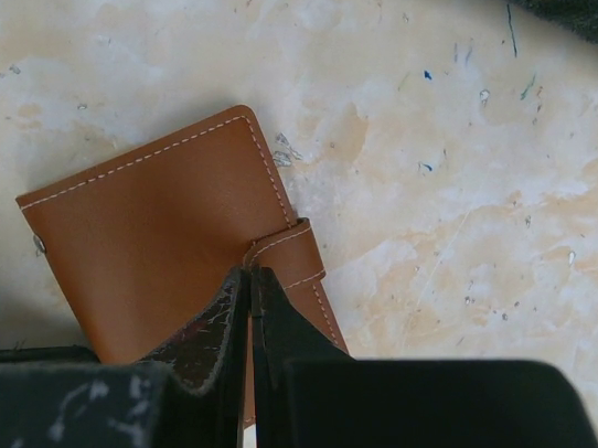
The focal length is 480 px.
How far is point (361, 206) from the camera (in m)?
0.181
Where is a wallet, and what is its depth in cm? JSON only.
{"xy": [177, 212], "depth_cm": 15.1}
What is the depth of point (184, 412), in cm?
4.0
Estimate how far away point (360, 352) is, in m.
0.194
